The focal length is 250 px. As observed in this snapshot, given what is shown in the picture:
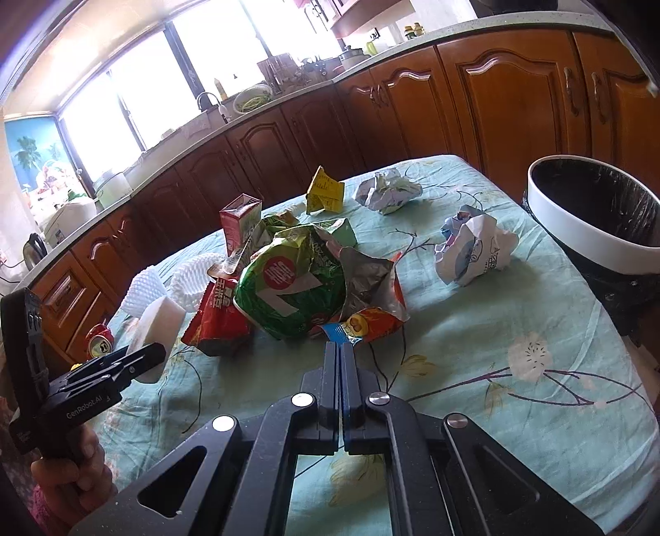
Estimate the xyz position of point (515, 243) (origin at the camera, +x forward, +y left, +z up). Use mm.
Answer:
(154, -136, 30)

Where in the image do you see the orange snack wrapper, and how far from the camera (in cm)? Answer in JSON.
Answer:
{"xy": [371, 313], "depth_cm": 14.5}

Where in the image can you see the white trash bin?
(578, 243)

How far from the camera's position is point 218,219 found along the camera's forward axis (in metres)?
1.395

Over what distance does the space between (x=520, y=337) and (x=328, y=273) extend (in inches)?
5.51

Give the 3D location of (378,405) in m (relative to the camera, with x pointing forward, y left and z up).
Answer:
(0.074, -0.014, -0.039)

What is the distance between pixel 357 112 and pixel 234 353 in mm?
1406

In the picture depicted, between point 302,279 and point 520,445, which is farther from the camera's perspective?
point 302,279

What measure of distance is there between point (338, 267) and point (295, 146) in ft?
4.596

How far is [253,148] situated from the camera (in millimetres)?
1251

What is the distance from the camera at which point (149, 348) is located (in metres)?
0.159

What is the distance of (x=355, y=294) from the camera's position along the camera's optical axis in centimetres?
17.6

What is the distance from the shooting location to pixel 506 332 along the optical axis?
128mm

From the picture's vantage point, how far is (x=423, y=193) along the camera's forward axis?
295 mm

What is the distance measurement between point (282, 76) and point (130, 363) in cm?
189.6

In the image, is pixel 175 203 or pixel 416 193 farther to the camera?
pixel 175 203

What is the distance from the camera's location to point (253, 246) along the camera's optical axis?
25.6 cm

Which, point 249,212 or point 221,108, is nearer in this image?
point 249,212

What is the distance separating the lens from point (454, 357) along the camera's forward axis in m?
0.133
